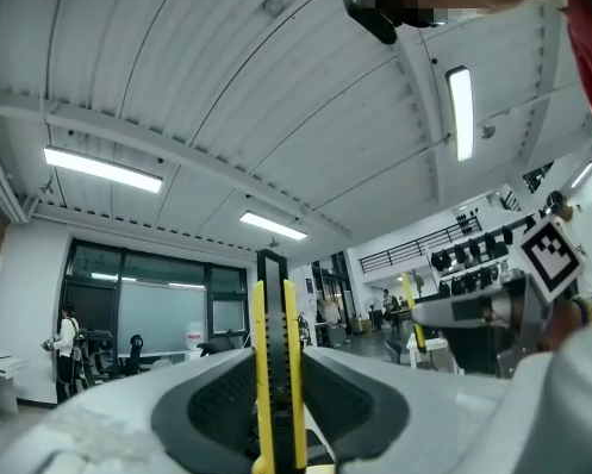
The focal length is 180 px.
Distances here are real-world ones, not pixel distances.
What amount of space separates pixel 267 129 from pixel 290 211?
1166mm

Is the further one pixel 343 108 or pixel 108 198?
pixel 108 198

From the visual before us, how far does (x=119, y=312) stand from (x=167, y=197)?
6.580 ft

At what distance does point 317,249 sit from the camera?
4.166 metres

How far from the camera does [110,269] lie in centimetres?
197.8

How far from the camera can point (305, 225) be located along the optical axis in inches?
129.89

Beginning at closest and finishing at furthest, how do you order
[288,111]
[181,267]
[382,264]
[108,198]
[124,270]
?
[288,111] → [108,198] → [124,270] → [181,267] → [382,264]

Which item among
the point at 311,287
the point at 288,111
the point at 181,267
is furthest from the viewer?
the point at 311,287

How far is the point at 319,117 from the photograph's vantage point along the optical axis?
152.4 cm

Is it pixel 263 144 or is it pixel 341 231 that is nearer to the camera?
pixel 263 144

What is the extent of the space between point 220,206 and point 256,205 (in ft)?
1.703

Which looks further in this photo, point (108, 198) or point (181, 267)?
point (181, 267)

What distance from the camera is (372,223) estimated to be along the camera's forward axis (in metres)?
3.547

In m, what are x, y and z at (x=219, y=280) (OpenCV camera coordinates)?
(-1.630, 0.925, 3.539)

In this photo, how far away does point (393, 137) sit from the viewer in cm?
178.9

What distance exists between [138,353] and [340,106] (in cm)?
347.3

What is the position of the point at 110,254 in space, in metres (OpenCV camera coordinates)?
(-3.071, 0.206, 2.056)

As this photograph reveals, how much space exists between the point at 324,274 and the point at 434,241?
12.727ft

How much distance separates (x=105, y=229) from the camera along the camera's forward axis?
1.869 meters

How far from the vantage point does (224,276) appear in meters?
3.671

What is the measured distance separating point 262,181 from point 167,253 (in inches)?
88.63

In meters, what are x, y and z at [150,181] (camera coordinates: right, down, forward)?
(-1.294, -0.544, 1.300)

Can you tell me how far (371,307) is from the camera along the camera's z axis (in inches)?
220.24
